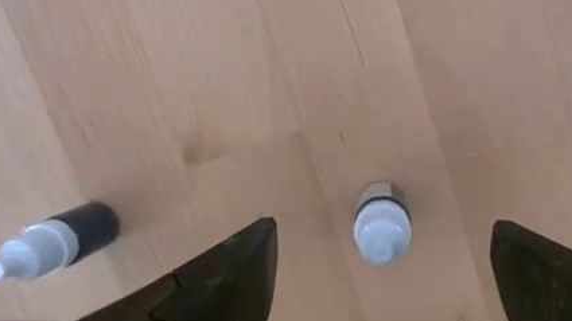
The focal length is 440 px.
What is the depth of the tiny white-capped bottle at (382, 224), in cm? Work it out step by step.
True size ≈ 1.7 cm
Edges: (354, 224), (411, 224)
Size in pixels = 411 - 354 = 57 px
Distance from the camera = focal length * true size / size in pixels = 440 * 1.7 / 57 = 13.1 cm
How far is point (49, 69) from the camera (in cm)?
16.9
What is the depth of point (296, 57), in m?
0.160
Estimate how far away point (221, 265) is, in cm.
8.1
